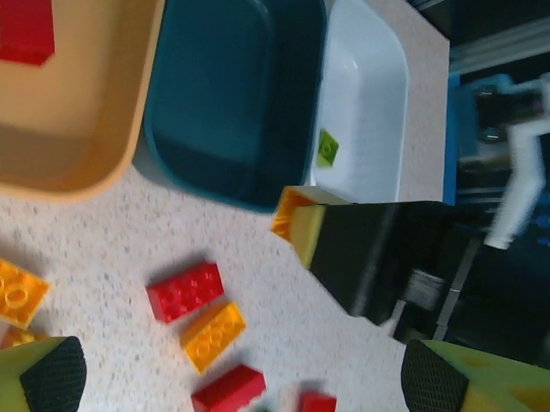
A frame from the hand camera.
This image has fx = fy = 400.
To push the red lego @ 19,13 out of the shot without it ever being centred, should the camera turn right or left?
right
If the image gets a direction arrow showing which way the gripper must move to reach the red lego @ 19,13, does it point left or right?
left
